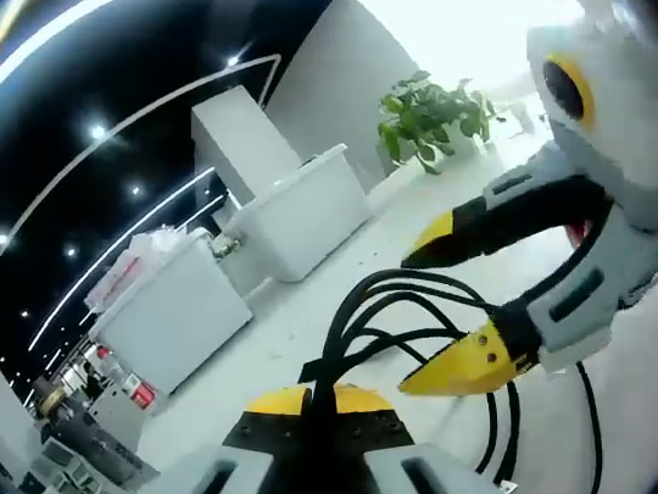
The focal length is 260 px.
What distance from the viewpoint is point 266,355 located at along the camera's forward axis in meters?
0.405

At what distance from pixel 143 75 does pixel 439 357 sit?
282.3 centimetres

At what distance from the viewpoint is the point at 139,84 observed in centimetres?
158.4

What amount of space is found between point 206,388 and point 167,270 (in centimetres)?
27.6

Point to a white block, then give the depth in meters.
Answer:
(173, 305), 0.508 meters

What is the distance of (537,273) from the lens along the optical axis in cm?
18.8

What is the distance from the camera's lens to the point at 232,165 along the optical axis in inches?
99.38

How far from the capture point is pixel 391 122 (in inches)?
30.79

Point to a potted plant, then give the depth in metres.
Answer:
[429,117], 0.635 metres

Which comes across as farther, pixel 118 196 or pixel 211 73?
pixel 118 196

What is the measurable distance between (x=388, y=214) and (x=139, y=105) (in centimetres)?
278.6

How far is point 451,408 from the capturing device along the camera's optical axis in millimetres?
146

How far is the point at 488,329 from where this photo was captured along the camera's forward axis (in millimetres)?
80

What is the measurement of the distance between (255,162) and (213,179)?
2610 millimetres

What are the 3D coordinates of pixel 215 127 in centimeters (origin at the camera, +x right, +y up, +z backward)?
(-124.6, 134.5, -244.1)

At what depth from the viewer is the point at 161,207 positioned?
404.1cm

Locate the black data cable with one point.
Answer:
(392, 287)

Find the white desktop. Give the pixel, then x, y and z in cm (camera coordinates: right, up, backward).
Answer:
(325, 293), at (-0.6, -8.8, -48.8)

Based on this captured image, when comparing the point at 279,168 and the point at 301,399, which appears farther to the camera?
the point at 279,168

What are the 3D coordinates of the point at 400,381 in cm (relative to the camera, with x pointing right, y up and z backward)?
(6.5, -11.9, -20.2)

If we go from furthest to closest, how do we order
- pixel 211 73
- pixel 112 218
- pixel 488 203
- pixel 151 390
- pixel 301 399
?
pixel 112 218 → pixel 211 73 → pixel 151 390 → pixel 488 203 → pixel 301 399
